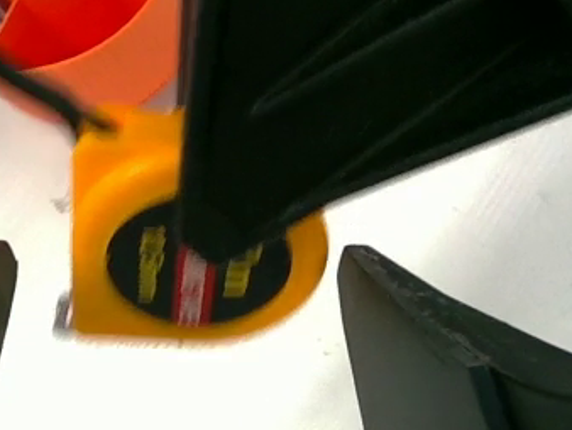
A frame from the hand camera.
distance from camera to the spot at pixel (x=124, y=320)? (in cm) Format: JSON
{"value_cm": 14.5}
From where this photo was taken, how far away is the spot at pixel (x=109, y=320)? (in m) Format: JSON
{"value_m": 0.144}
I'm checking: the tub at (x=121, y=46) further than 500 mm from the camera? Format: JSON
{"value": false}
